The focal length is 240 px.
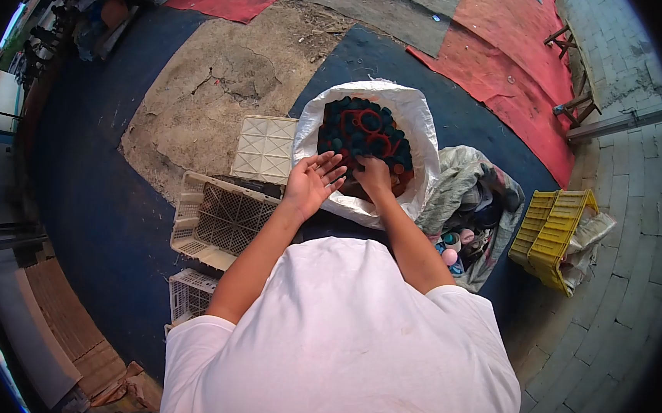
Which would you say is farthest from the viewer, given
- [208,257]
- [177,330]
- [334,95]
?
[208,257]

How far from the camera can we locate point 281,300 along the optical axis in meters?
0.28

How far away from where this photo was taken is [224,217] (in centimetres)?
102.2

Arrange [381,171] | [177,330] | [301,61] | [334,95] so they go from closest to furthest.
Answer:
[177,330], [334,95], [381,171], [301,61]

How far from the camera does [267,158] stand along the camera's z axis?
1.14 meters

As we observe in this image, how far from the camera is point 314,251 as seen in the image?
39.3 cm

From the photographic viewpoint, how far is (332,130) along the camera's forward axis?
684 mm

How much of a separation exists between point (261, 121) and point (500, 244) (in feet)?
4.03

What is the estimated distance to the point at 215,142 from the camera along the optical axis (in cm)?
143.6

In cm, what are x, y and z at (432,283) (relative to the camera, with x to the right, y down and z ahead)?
(18.1, 13.8, 37.9)

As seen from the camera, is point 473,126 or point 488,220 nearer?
point 488,220

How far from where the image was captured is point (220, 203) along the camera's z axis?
3.351ft

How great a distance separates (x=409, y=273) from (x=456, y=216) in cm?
48.0

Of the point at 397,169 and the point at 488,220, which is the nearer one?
the point at 397,169

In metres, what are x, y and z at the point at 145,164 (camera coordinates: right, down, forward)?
(-1.487, -0.334, 1.445)

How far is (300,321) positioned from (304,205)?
0.25 meters

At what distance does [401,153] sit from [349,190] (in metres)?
0.20

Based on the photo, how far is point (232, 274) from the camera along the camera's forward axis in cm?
38.7

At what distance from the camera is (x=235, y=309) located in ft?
1.20

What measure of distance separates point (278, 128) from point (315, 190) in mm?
786

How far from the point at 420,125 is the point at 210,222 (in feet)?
3.21

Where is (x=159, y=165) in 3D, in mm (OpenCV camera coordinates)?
(-1311, -308, 1446)

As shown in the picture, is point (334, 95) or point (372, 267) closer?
point (372, 267)
